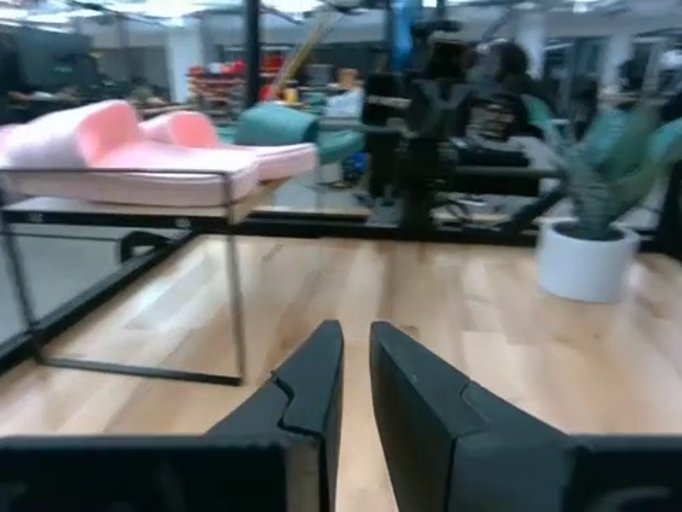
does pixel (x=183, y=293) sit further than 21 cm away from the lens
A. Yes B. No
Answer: A. Yes
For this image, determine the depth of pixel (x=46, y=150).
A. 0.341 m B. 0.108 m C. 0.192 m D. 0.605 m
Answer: A. 0.341 m
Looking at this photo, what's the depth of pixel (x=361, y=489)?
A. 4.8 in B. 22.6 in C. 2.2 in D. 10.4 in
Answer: D. 10.4 in
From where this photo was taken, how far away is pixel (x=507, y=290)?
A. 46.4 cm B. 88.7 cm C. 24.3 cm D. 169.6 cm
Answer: A. 46.4 cm
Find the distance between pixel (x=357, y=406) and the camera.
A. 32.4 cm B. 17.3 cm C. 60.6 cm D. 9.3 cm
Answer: A. 32.4 cm
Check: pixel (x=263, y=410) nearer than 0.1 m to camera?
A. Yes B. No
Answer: A. Yes
